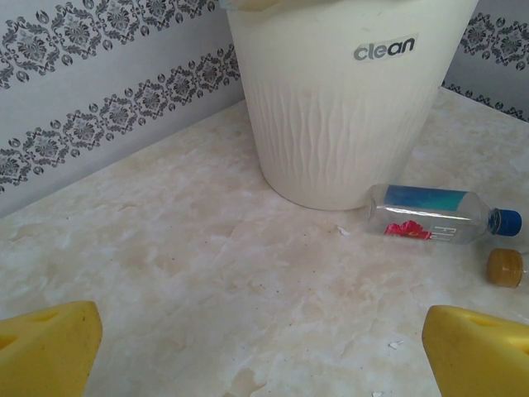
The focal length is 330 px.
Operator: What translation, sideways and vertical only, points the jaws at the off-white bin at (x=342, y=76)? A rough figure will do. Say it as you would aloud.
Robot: Right: seven centimetres, up: five centimetres
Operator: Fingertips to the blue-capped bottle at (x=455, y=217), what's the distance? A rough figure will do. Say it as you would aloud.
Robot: Thirty-five centimetres
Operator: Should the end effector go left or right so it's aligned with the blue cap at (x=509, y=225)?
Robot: Right
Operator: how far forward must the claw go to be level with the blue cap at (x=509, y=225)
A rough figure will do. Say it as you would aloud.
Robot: Twenty-five centimetres
